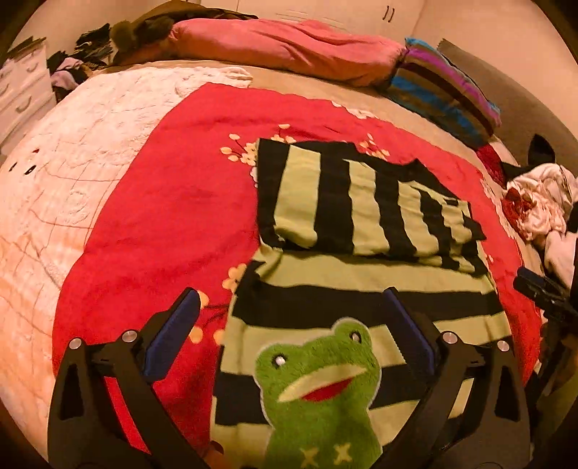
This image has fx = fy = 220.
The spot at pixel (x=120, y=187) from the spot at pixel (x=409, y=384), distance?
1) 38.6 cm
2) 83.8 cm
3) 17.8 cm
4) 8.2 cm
1
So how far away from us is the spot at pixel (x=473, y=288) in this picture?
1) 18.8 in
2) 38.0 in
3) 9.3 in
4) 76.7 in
3
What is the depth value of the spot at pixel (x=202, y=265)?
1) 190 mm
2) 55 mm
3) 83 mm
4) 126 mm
1
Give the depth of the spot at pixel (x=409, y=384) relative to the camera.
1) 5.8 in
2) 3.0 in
1
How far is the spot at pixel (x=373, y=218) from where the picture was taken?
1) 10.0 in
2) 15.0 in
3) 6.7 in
1
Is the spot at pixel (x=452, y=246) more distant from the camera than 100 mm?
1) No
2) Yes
2
